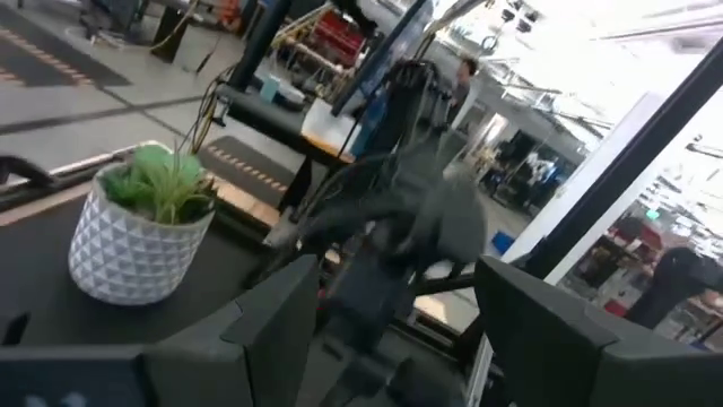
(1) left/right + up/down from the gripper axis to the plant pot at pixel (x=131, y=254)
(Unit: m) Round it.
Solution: Shift 0.26 meters left and 0.13 meters down.
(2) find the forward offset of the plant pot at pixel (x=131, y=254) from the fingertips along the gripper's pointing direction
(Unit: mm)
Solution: Around 251 millimeters to go.
